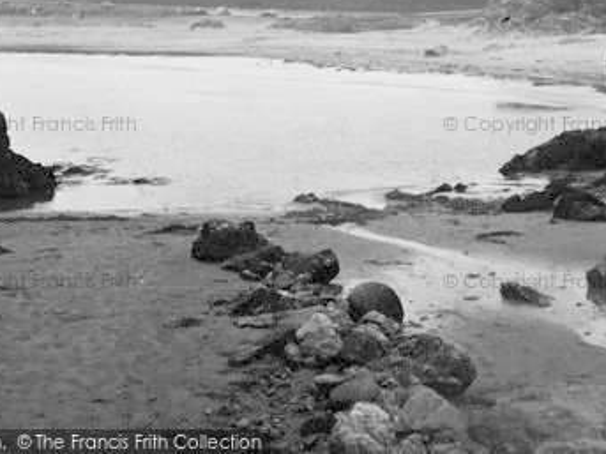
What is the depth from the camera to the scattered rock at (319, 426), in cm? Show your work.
Edge pixels: (300, 426), (333, 421)
Actual size across the view: about 29.6 cm
Size in pixels = sqrt((333 - 300)^2 + (426 - 421)^2) = 33 px
Focal length: about 920 px
Depth = focal length * actual size / size in pixels = 920 * 29.6 / 33 = 825.2 cm
